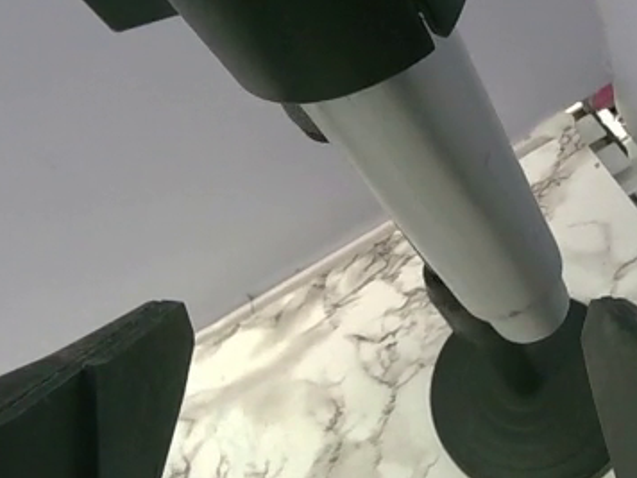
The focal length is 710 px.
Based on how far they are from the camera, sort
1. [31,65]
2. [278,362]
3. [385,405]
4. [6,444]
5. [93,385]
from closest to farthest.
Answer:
[6,444] → [93,385] → [31,65] → [385,405] → [278,362]

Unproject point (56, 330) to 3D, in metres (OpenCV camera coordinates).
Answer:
(-0.162, 0.057, 0.464)

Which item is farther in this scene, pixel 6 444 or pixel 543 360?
pixel 543 360

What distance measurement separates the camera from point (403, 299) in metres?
0.432

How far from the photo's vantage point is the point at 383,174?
141 mm

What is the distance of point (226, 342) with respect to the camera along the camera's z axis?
47.9 cm

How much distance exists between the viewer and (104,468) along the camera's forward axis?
0.115 meters

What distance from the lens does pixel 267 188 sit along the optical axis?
426mm

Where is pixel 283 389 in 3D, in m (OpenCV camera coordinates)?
(-0.020, 0.092, 0.441)

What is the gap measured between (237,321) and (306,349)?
0.062 m

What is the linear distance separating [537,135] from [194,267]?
0.238 m

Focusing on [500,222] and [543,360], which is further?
[543,360]

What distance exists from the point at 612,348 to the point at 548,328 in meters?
0.070

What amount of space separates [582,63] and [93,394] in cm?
39.6

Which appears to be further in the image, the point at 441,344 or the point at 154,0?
the point at 441,344

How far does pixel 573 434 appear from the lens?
13.22 inches

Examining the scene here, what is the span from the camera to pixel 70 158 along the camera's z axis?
0.371 metres

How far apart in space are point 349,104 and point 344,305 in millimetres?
334

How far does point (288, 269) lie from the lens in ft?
1.583

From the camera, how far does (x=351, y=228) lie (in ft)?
1.547

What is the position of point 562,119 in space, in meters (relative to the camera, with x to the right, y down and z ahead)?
(0.161, -0.079, 0.447)

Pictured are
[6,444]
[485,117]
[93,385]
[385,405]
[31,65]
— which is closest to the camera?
[6,444]

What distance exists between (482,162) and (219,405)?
35.0 centimetres
